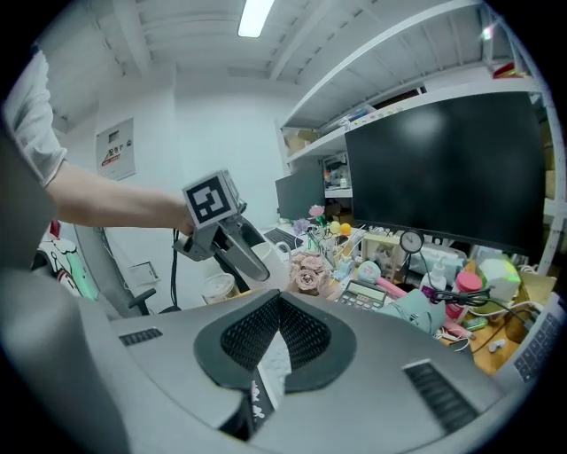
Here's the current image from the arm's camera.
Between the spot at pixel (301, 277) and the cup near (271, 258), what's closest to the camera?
The cup near (271, 258).

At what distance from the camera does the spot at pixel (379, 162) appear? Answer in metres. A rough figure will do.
0.35 metres.

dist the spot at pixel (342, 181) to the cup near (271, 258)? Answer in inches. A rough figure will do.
36 inches.

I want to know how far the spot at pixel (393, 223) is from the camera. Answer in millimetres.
359 millimetres.

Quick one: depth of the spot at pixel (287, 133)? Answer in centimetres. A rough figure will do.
136 centimetres.

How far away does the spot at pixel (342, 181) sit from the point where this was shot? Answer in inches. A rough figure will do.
36 inches.

